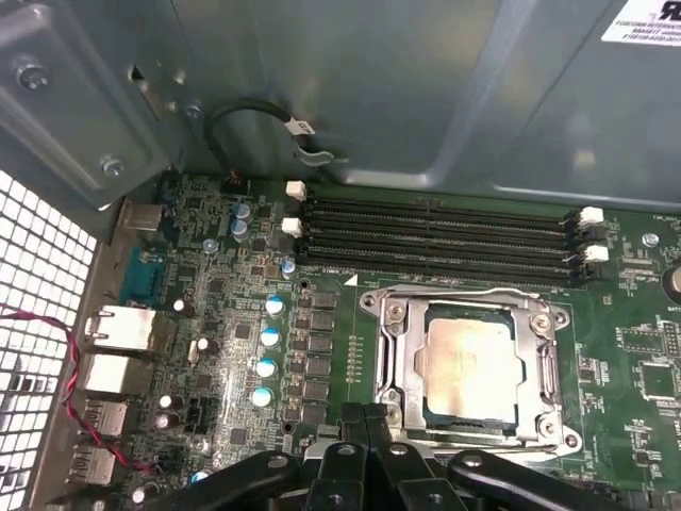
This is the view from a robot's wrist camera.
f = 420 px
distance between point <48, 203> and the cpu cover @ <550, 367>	21.4 cm.
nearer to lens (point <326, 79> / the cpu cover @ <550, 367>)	Point <326, 79>.
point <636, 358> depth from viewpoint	20.0 cm.
